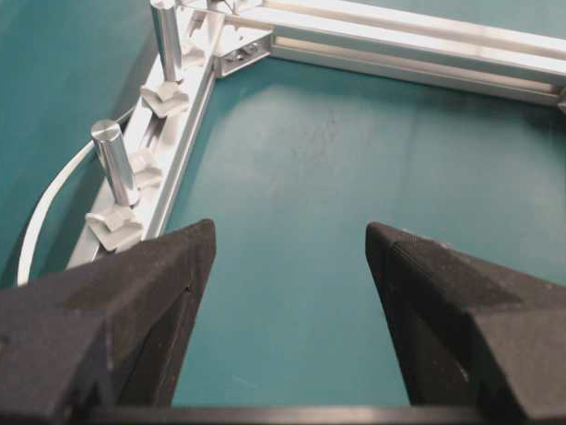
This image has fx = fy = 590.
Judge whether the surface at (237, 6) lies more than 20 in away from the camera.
no

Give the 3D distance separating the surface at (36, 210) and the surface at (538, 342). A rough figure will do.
approximately 11 in

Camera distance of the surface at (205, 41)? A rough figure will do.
approximately 14 in

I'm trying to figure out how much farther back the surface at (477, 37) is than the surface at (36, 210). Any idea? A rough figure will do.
approximately 2 in

